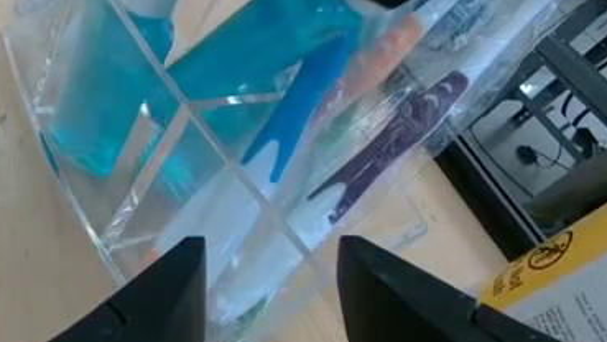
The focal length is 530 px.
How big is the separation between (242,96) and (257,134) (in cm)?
1.1

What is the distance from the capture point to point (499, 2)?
15.6cm

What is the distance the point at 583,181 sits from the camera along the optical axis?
2138 mm

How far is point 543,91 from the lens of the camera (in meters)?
2.759

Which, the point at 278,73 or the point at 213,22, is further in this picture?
the point at 213,22

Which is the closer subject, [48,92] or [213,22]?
[48,92]

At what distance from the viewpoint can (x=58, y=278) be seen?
0.551 feet

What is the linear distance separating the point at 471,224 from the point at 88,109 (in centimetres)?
25.6

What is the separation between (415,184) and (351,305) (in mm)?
250

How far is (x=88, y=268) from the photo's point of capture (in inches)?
6.97

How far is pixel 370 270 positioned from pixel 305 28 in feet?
0.232

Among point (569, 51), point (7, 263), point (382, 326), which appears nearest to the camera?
point (382, 326)

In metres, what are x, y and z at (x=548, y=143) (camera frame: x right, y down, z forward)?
(1.295, -0.147, 3.072)

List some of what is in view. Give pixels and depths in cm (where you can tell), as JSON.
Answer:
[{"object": "clear holder", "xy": [168, 180]}, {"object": "teal tube", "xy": [94, 97], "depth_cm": 16.9}]

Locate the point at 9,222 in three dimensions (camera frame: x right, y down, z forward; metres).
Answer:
(-0.101, 0.018, 0.169)

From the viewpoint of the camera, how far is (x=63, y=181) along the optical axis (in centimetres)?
19.1

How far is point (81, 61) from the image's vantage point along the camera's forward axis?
0.552 ft

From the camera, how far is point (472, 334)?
0.225ft
